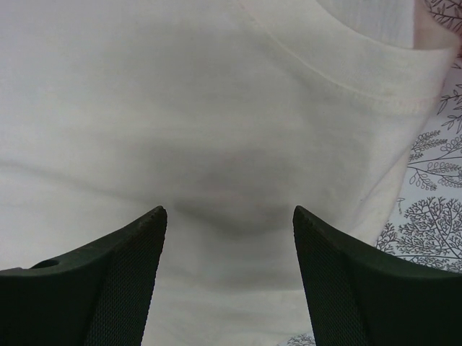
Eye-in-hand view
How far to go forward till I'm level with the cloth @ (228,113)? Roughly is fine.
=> 4 cm
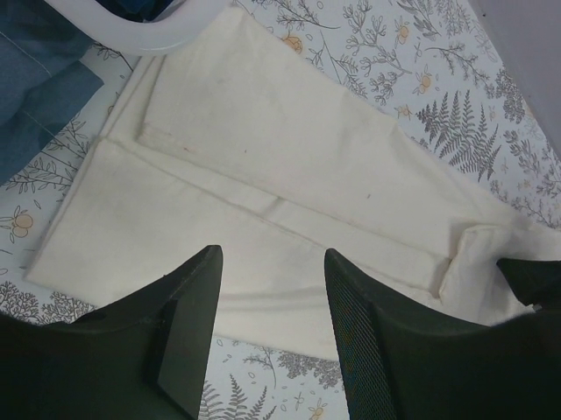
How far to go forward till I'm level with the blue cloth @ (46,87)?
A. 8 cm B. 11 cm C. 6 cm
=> B.
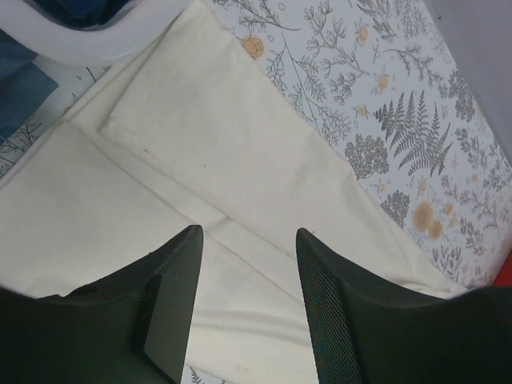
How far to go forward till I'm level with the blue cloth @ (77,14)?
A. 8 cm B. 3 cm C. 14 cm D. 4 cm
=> A.
